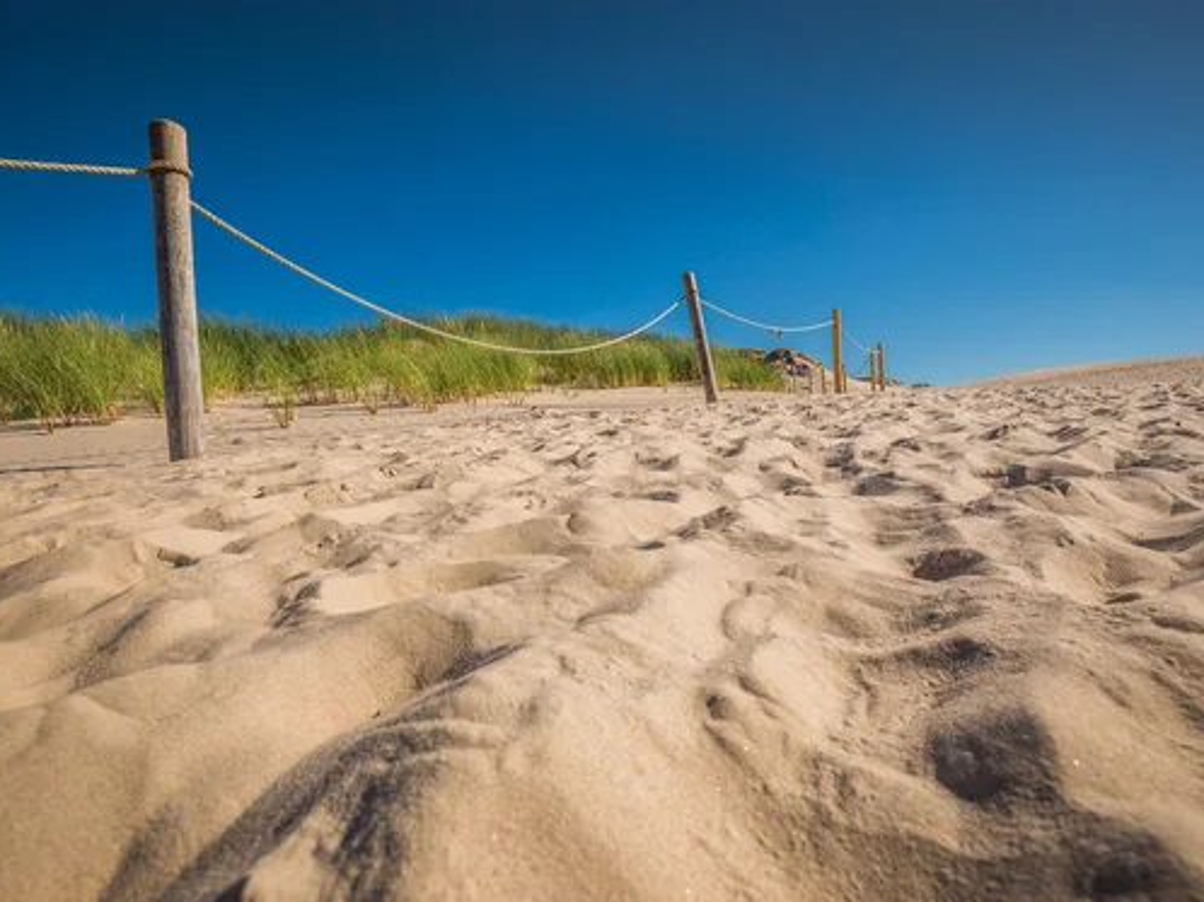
The wooden post located at (177, 288) lies at roughly 2661 mm from the camera.
The picture puts pixel (436, 823) at a depth of 934 mm.
The picture puts pixel (100, 741) at a depth of 1078 mm.
The depth of pixel (842, 813) is 990 mm.
The depth at pixel (487, 830) is 938 mm.
